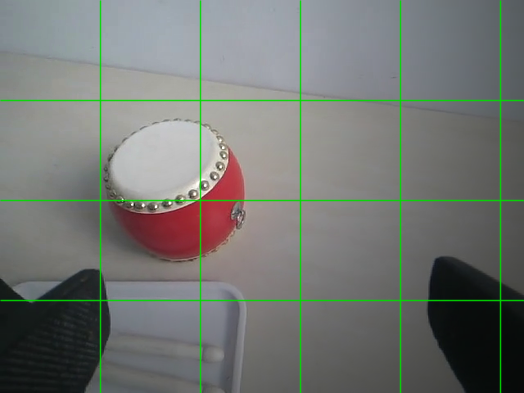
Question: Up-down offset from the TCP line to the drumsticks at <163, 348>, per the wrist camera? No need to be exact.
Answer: 20 cm down

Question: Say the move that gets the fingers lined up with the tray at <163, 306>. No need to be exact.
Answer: 10 cm left; 19 cm down

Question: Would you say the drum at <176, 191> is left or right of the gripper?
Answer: left

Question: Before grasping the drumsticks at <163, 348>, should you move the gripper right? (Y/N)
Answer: N

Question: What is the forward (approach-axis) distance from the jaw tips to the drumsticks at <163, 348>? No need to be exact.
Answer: 20 cm

